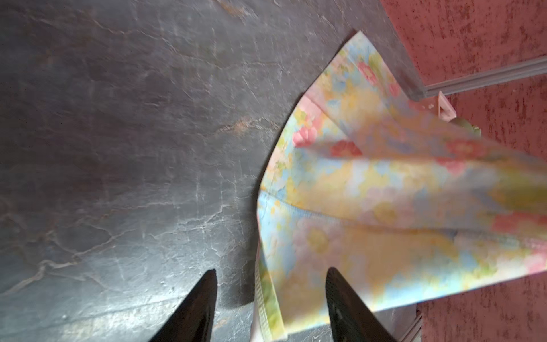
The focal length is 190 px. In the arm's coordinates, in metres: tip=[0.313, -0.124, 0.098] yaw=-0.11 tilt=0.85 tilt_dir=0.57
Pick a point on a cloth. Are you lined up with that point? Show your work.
Cloth: at (394, 198)
Where the gripper would land if lowered vertically: (201, 235)
Gap right in the image: about 0.197 m
Gap up in the image: about 0.021 m
Image right, in the arm's axes = (cos(yaw), sin(yaw)) = (cos(-0.11), sin(-0.11)) = (0.994, -0.110)
Image up, in the arm's axes = (-sin(yaw), cos(yaw)) = (0.110, 0.994)
Move = gap right * image right + gap up * image up = 0.197 * (0.994, -0.110) + 0.021 * (0.110, 0.994) = (0.198, -0.001) m
Target = tip + move = (0.313, -0.124) + (0.198, -0.001) = (0.511, -0.125) m
Length of the move = sqrt(0.198^2 + (-0.001)^2) = 0.198 m
Lined up (within 0.02 m)? 0.198 >= 0.02, so no
